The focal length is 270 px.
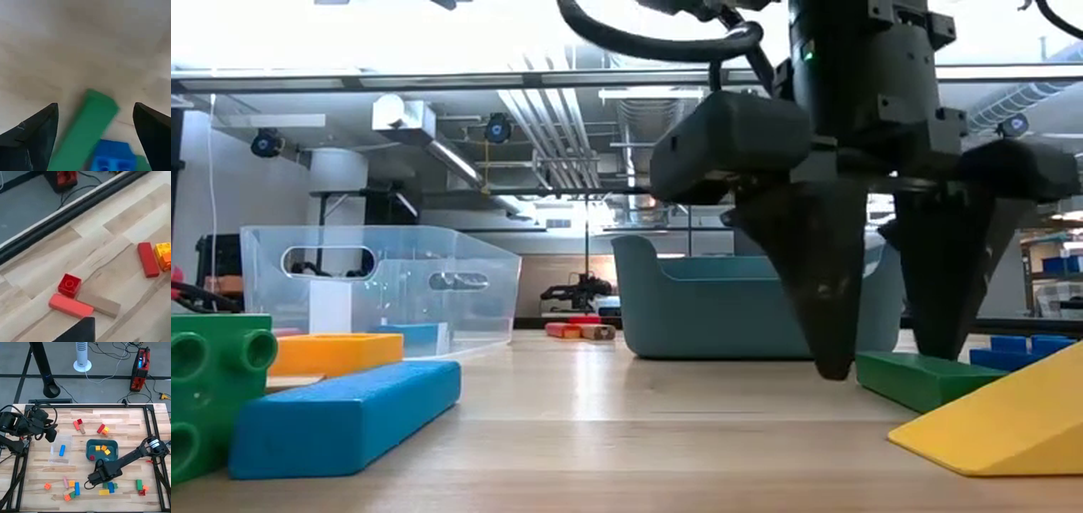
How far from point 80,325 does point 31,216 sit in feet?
5.63

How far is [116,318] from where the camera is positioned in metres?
0.46

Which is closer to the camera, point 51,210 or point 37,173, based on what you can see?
point 51,210

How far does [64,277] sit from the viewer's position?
48.3 cm

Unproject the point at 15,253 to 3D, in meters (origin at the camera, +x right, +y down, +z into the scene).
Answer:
(-0.134, -0.005, 0.533)

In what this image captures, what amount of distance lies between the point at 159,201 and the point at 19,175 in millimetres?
1546

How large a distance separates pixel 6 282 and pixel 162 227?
0.34 m

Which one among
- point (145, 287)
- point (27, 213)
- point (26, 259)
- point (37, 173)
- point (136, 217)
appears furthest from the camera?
point (37, 173)

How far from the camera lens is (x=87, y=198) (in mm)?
615

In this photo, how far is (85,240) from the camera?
0.56 meters

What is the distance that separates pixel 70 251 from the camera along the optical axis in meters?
0.55

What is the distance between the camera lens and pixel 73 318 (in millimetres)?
462

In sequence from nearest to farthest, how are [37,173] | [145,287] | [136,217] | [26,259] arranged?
[145,287], [26,259], [136,217], [37,173]

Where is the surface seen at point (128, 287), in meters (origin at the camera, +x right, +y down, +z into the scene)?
(0.082, 0.058, 0.499)

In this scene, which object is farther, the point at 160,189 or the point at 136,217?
the point at 160,189

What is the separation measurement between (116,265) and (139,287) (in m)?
0.07

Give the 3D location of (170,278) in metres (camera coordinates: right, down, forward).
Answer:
(0.168, 0.044, 0.512)

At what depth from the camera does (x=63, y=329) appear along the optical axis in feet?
1.48

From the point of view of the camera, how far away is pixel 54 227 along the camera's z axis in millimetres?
574

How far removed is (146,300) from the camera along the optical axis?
483 millimetres

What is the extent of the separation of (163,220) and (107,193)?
0.14 meters

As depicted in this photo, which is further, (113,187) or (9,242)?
(113,187)

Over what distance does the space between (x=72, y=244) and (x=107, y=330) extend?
19.7 cm
